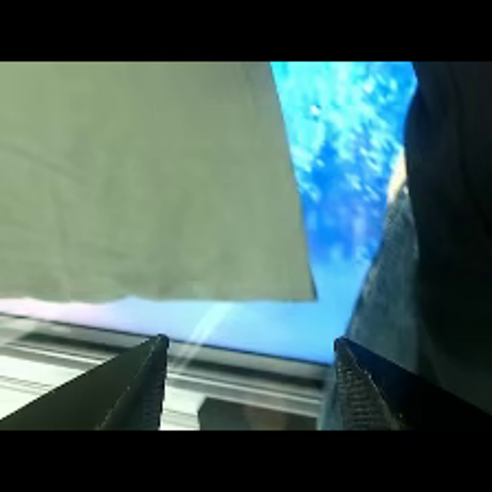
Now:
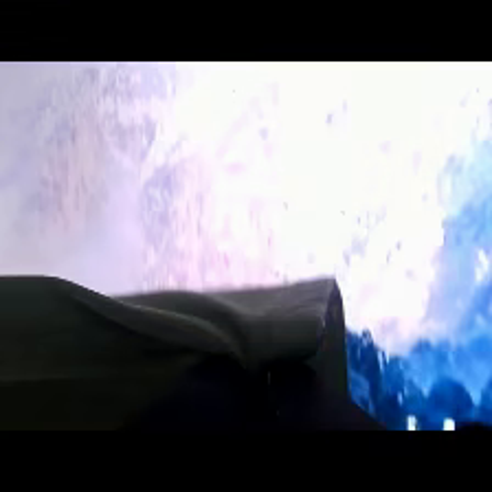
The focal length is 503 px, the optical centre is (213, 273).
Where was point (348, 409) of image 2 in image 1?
on the gripper
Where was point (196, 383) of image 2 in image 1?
on the gripper
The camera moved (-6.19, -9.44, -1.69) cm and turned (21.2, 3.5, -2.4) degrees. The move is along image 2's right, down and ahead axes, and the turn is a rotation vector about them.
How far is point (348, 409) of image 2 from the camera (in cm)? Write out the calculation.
Match in image 1: it moves with the camera, so can't triangulate
Estimated depth ≈ 11.2 cm
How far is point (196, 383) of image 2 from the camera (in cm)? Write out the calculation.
Match in image 1: it moves with the camera, so can't triangulate
Estimated depth ≈ 12.4 cm
